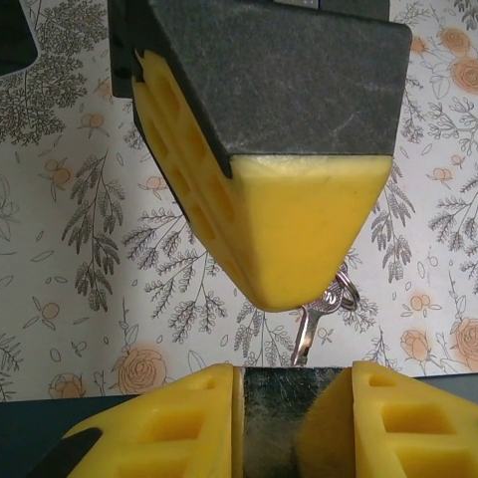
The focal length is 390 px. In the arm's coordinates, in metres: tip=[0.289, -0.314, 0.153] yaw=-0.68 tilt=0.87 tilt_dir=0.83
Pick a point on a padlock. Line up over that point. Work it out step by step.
Padlock: pixel (276, 418)
Spot straight below the gripper: (291, 381)
Offset right in the picture ≈ -0.004 m
Offset up in the picture ≈ -0.008 m
Picture right, in the arm's axes = (cos(yaw), sin(yaw)) = (cos(-0.68), sin(-0.68)) = (0.778, -0.629)
Picture up, in the arm's axes = (-sin(yaw), cos(yaw)) = (0.629, 0.778)
Move = offset right × picture right + offset up × picture up = -0.004 × (0.778, -0.629) + (-0.008) × (0.629, 0.778) = (-0.008, -0.004) m
New position = tip + move = (0.289, -0.314) + (-0.008, -0.004) = (0.281, -0.318) m
Distance to move = √((-0.008)² + (-0.004)²) = 0.009 m
Lined up to begin with (within 0.02 m)? 0.009 < 0.02, so yes
